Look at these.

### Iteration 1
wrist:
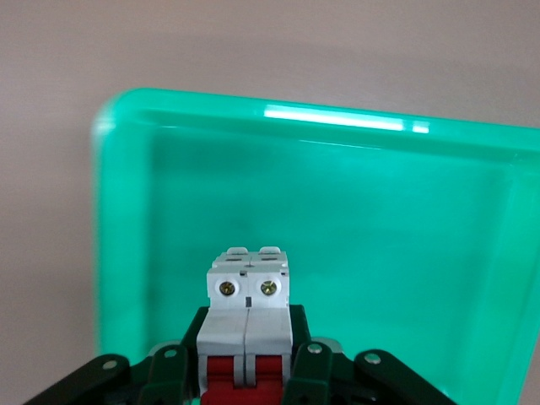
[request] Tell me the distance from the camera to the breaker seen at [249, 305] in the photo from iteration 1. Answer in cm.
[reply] about 14.1 centimeters
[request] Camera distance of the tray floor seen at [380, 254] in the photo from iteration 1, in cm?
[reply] about 25.9 centimeters

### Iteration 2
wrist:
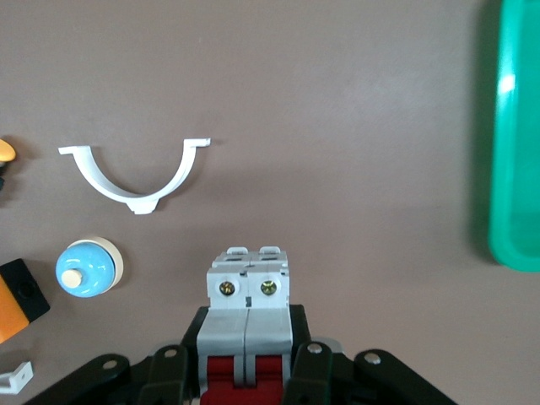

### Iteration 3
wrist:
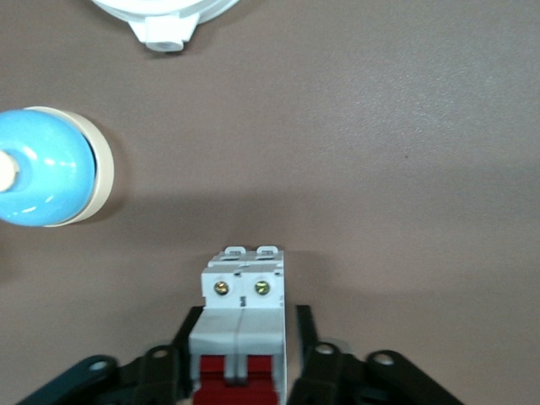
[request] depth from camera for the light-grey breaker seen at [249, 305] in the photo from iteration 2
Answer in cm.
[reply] about 14.2 centimeters
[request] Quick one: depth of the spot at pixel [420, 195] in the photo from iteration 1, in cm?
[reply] about 24.8 centimeters
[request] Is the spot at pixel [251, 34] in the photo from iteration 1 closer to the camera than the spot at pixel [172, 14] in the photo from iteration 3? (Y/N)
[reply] N
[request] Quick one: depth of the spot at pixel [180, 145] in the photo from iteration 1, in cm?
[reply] about 24.8 centimeters
